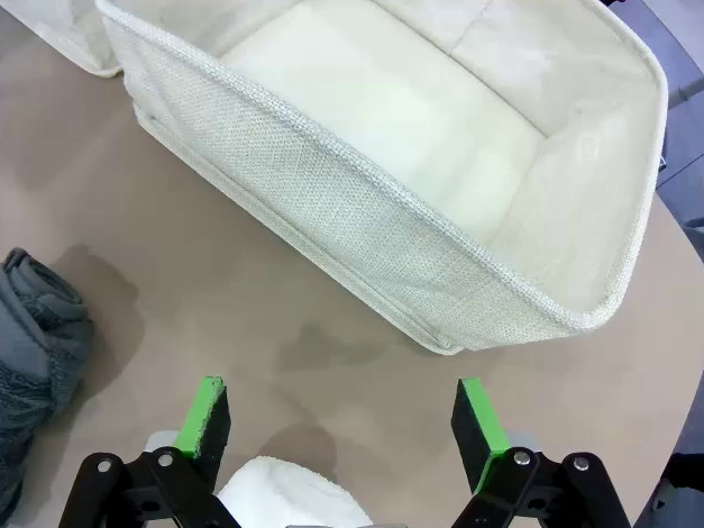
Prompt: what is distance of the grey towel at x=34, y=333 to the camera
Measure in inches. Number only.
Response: 5.8

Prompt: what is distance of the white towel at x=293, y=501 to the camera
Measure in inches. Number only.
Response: 6.3

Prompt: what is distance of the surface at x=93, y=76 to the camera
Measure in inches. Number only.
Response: 9.3

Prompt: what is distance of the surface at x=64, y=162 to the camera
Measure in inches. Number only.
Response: 8.9

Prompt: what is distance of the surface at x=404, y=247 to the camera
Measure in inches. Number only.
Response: 6.1

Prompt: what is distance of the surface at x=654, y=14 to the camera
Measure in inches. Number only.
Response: 53.8

